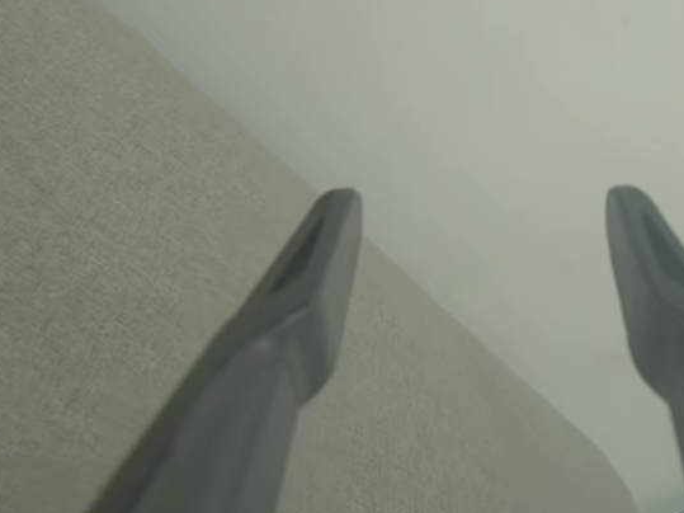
Who's closer to the camera, pixel x=270, y=100 or pixel x=439, y=462?
Pixel x=439, y=462
From where this photo was taken, how far away is pixel x=211, y=269? (in m)
Around 0.343 meters
What's the distance from my viewpoint to pixel x=150, y=26? (in m)
Around 0.606 meters
